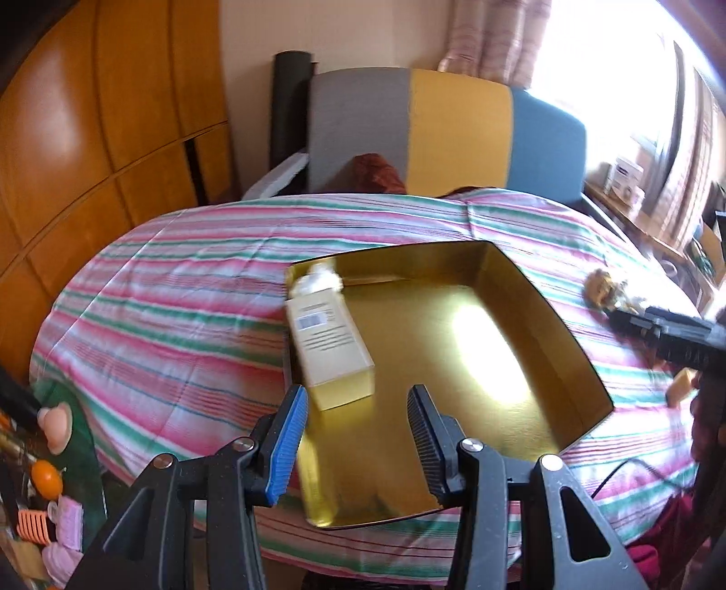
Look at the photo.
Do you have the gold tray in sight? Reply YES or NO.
YES

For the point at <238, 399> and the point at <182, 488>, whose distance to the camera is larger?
point at <238, 399>

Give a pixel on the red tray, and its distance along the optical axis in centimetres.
no red tray in this image

